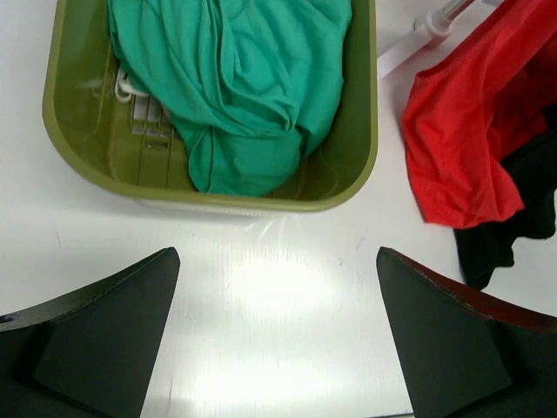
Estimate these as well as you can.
Question: By how much, and which way, is the green fabric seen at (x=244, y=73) off to the side of the gripper, in inches?
Answer: left by 1.4 inches

Question: With 20 inches more along my pointing direction, would I still be short of the green fabric?
Answer: no

Question: Could you work out how far sideways the hand must move to line up with the olive laundry basket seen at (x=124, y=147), in inches?
Answer: left by 7.1 inches

Question: How far should I advance the hand so its fingertips are level with the olive laundry basket, in inches?
Answer: 9.0 inches

